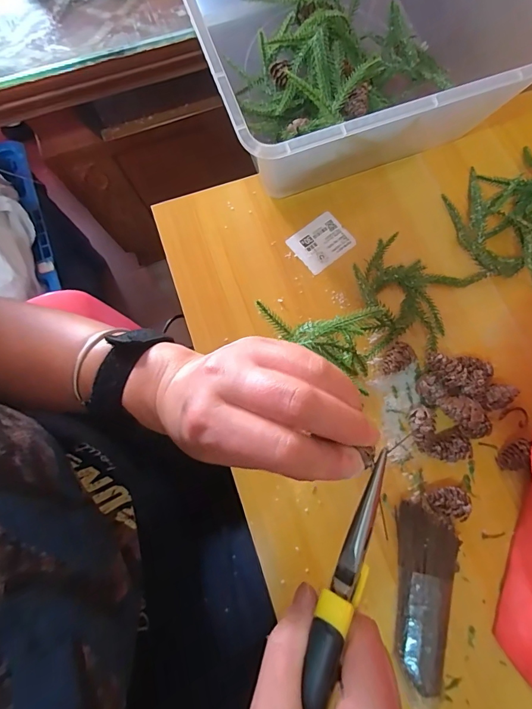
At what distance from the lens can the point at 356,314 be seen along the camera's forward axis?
31.4cm

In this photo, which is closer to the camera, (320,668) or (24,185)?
(320,668)

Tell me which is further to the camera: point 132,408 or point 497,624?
point 497,624

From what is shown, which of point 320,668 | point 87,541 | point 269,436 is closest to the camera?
point 269,436

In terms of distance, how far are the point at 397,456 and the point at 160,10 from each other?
1.810ft

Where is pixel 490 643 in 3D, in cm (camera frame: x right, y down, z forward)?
(17.5, 21.5, 32.2)

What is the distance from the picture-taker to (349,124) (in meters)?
0.250

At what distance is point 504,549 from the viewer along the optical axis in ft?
1.078

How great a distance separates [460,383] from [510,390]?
46 millimetres

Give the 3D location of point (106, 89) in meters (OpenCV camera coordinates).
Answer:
(-0.196, -0.335, 0.454)

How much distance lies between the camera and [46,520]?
0.208 metres

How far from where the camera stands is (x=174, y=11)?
0.409 m

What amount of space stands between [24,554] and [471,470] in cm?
31.6

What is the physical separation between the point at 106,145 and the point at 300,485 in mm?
541

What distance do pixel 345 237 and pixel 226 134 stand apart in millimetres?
350

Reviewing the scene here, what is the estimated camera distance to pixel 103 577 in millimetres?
232

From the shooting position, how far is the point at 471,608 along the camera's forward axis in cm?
32.7

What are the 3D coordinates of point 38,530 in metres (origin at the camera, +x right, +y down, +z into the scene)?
(-0.102, 0.076, 0.204)

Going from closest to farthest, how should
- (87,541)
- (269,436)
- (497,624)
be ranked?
(269,436)
(87,541)
(497,624)

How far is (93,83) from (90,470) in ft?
1.419

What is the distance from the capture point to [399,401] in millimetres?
350

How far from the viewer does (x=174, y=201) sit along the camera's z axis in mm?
399

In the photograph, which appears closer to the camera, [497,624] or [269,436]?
[269,436]
